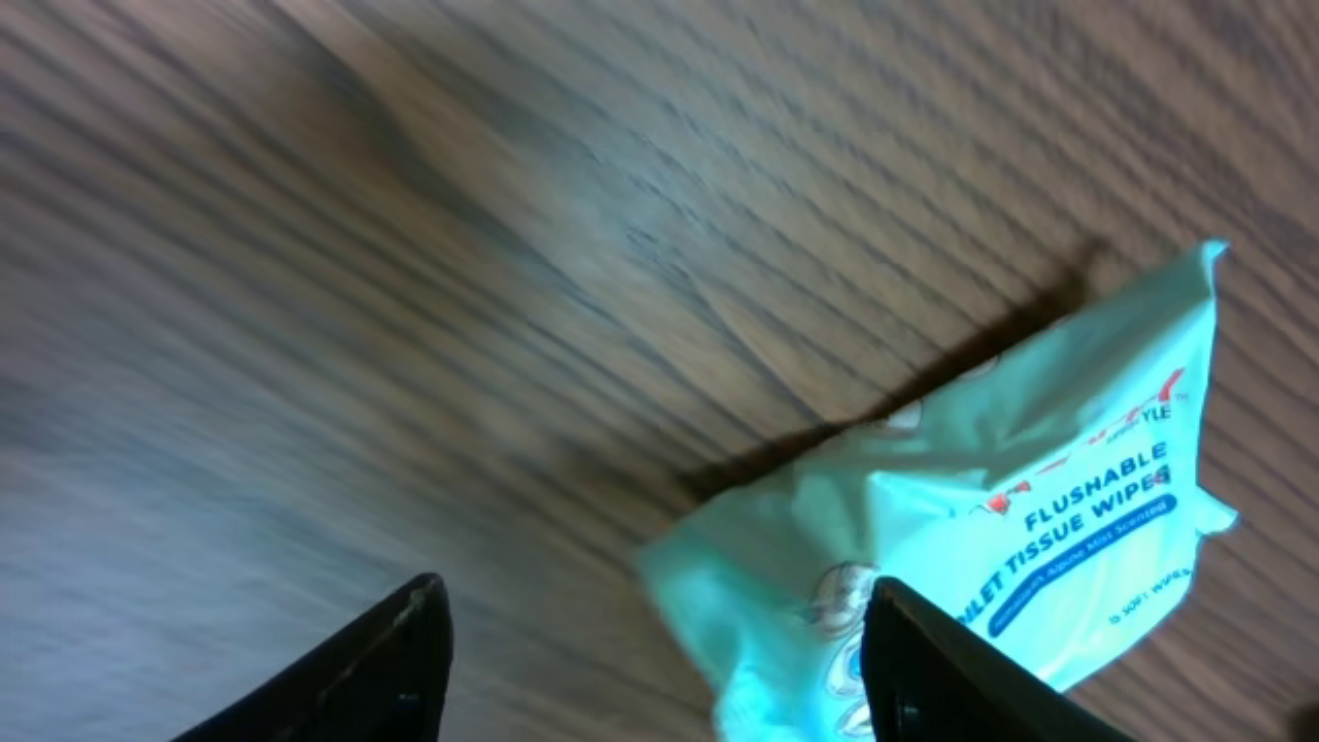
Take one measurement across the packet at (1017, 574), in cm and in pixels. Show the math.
True size ≈ 6.8 cm
Opposite edges: (925, 398), (1074, 683)
Size in pixels = √((1074 - 925)² + (683 - 398)²) = 322 px
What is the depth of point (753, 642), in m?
0.120
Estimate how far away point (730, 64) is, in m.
0.119
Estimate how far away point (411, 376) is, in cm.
11.5
